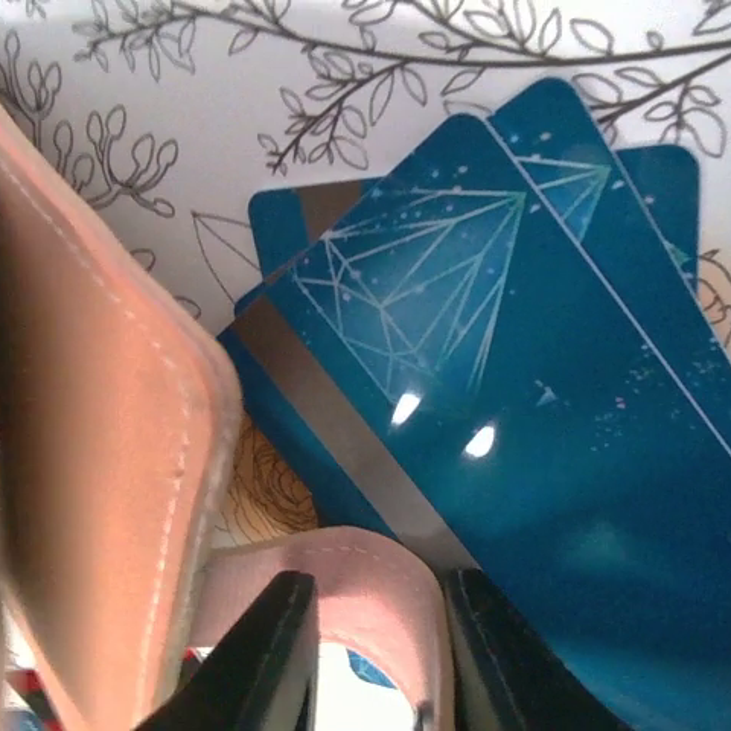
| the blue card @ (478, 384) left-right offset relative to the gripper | right by 11 millimetres |
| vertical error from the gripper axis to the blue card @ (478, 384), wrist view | up by 35 millimetres |
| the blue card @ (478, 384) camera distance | 82 millimetres |
